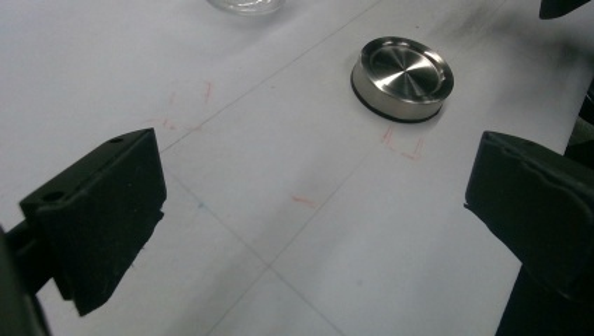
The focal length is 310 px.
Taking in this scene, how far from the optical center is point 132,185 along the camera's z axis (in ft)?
0.237

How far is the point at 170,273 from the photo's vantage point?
146 mm

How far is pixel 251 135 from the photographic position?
0.643 feet

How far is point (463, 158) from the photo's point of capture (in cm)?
21.0

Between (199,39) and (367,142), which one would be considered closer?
(367,142)

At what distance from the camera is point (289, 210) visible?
17.2 centimetres

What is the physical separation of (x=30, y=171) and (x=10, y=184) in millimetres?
10

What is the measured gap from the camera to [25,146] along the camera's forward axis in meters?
0.170

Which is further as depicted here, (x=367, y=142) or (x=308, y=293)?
(x=367, y=142)

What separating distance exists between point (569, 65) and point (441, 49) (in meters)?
0.134

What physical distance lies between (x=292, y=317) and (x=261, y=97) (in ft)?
0.464

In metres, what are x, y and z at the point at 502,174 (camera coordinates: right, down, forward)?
(0.051, 0.001, 0.074)

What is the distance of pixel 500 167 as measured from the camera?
7.5 cm

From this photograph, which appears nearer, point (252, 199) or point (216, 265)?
point (216, 265)

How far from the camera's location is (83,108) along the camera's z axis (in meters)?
0.189

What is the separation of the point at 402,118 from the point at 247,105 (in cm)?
10.9

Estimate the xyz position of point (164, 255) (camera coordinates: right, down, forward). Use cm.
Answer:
(-6.6, 4.3, 15.0)

